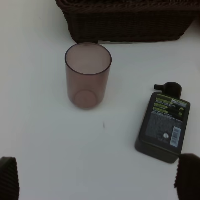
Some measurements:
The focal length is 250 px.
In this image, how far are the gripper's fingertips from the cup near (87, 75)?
240 mm.
